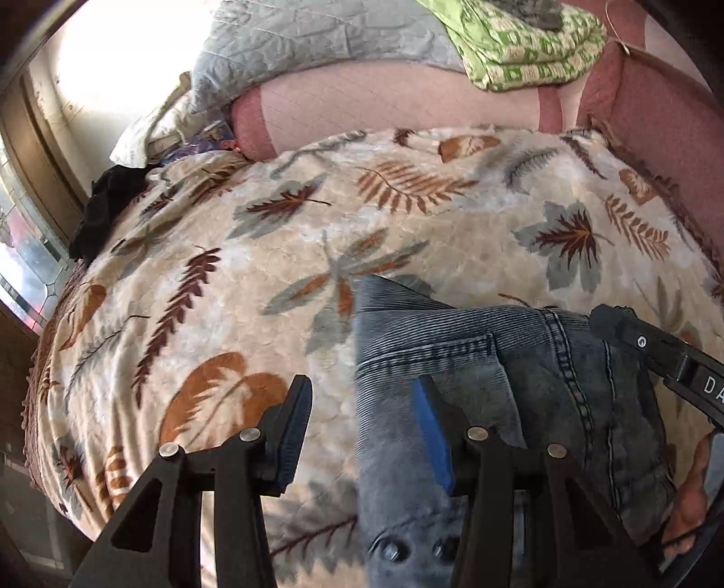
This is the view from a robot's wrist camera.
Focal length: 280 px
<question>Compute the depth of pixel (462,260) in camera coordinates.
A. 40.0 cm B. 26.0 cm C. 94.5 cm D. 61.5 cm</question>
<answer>B</answer>
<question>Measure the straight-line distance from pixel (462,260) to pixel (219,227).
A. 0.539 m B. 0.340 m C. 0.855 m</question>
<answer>B</answer>
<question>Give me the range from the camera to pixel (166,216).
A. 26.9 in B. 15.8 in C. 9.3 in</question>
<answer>B</answer>
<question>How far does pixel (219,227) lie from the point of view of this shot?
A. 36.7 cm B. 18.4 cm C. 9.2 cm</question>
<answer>A</answer>
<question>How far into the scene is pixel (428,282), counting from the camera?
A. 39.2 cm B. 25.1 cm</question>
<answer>B</answer>
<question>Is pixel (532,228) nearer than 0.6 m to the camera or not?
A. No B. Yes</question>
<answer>B</answer>
